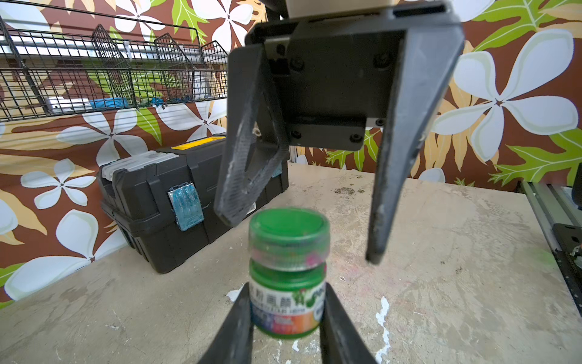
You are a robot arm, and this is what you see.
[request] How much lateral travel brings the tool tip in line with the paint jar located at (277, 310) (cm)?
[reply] left by 0.4cm
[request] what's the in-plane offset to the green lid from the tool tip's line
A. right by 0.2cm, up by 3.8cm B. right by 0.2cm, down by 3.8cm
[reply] A. right by 0.2cm, up by 3.8cm
